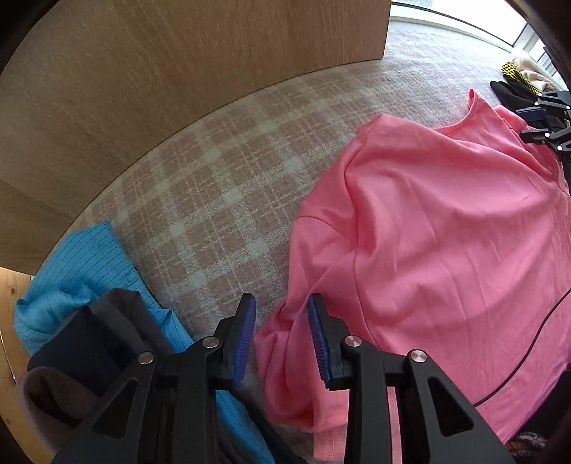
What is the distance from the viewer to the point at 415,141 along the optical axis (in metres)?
0.12

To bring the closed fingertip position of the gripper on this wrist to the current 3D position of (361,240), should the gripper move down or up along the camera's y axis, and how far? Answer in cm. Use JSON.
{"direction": "up", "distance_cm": 3.6}

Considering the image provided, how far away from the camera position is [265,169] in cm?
13.5

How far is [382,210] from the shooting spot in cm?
11.9

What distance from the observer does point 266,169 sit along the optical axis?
0.14 meters

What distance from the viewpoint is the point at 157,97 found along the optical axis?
11.0cm

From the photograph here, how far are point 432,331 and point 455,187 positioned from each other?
0.334ft

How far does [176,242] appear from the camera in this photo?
0.14 m

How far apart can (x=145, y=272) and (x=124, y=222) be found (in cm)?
4.7

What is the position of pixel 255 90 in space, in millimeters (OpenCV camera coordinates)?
(-22, -125, 148)

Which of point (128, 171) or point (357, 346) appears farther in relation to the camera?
point (128, 171)

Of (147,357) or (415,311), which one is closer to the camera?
(147,357)

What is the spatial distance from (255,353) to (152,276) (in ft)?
0.29

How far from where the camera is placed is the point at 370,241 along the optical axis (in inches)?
4.53

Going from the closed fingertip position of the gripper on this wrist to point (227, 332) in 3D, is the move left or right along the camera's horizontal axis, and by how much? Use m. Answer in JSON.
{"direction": "left", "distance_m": 0.022}

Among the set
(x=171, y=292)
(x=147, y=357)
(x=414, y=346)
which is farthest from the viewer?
(x=171, y=292)

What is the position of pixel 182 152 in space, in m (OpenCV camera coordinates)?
(-0.075, -0.068, 0.144)

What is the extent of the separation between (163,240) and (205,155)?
0.07 meters

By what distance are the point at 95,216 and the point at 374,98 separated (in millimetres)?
262

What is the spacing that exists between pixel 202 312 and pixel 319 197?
0.10m

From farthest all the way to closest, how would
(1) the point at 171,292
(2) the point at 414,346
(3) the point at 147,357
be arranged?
(1) the point at 171,292
(2) the point at 414,346
(3) the point at 147,357

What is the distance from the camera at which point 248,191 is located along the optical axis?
0.13 metres

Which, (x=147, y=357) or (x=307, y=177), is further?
(x=307, y=177)

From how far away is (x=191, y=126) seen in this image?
0.481 feet

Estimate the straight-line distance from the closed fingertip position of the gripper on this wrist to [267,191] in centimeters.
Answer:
6.7

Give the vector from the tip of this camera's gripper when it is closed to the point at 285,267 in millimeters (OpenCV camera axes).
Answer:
(3, -20, -4)

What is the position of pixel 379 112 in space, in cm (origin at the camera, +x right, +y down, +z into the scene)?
(7.5, -9.9, 13.3)
